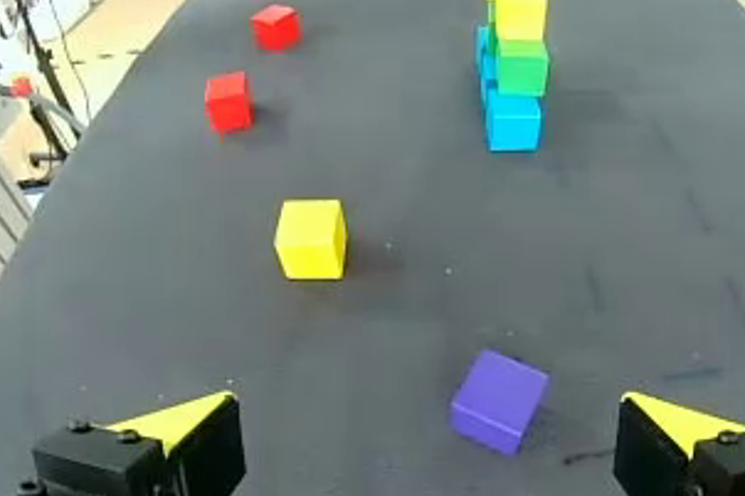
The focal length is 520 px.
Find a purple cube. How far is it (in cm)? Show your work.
Position in the image: (499, 396)
Edge pixels: (462, 385), (532, 417)
Size in the image = √((532 − 462)² + (417 − 385)²) = 77 px
Actual size ≈ 3.0 cm
Distance = focal length × actual size / size in the image = 520 × 3.0 / 77 = 20.3 cm
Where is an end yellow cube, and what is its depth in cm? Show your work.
Position in the image: (314, 235)
Edge pixels: (310, 201), (310, 277)
Size in the image = 277 − 201 = 76 px
Actual size ≈ 3.9 cm
Distance = focal length × actual size / size in the image = 520 × 3.9 / 76 = 26.7 cm
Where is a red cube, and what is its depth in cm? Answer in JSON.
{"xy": [275, 25], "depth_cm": 41.7}
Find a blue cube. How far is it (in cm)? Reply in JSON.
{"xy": [511, 114], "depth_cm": 31.9}
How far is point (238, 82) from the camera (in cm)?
34.7
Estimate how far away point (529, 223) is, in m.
0.294
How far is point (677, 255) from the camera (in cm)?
27.6
